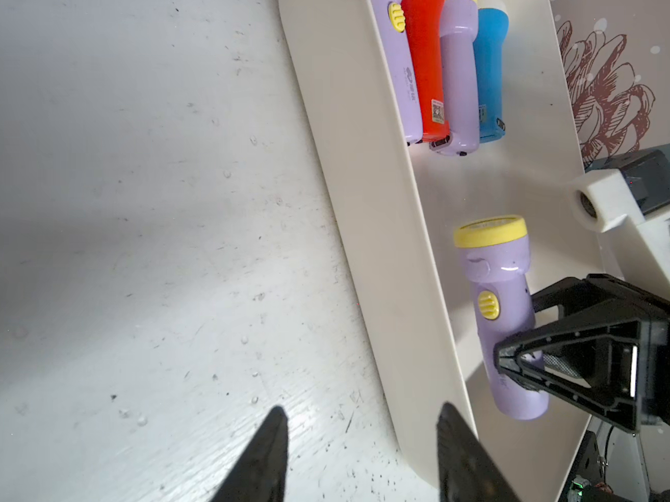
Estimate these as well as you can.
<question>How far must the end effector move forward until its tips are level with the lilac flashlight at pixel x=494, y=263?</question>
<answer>11.2 cm</answer>
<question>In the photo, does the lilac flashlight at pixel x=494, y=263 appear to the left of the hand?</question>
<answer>No</answer>
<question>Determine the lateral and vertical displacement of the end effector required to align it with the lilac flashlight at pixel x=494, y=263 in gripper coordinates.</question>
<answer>Right by 8.0 cm, down by 2.6 cm</answer>
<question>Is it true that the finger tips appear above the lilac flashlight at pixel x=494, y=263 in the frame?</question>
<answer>No</answer>
